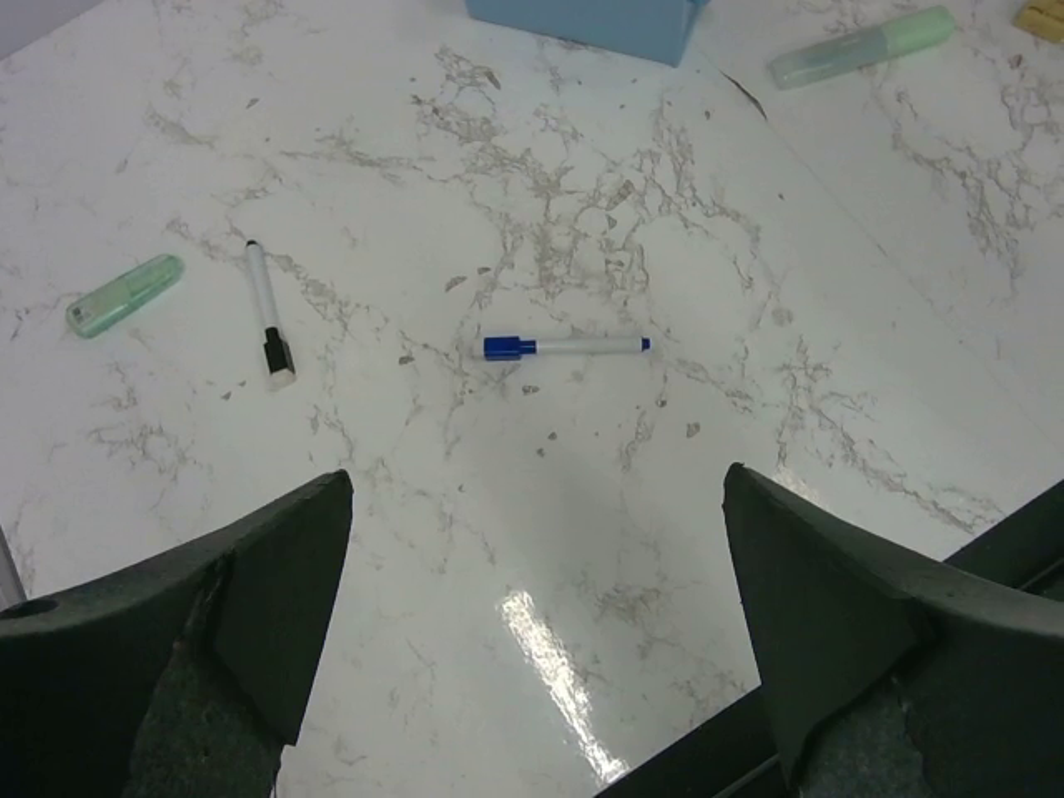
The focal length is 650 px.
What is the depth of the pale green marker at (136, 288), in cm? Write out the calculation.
True size ≈ 8.5 cm
Opposite edges: (70, 326), (181, 263)
Size in pixels = sqrt((181 - 70)^2 + (326 - 263)^2) = 128 px
Distance = focal length * true size / size in pixels = 650 * 8.5 / 128 = 43.2 cm
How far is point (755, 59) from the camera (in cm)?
45.9
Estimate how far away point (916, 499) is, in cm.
37.6
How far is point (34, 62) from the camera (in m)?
0.529
